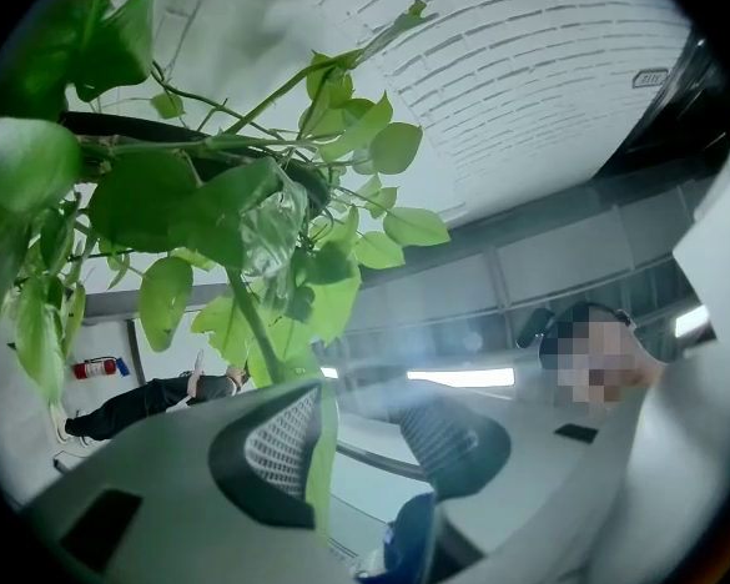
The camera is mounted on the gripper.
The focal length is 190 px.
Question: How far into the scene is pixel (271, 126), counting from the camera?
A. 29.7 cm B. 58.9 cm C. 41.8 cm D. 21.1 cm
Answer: C

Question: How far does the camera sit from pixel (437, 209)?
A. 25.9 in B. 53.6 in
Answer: B

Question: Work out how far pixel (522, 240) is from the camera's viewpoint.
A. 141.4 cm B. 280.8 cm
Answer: A

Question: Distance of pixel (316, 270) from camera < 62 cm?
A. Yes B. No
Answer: A

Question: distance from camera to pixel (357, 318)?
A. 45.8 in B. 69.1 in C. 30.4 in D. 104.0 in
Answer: D

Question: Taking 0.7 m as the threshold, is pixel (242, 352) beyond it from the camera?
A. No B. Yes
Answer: A

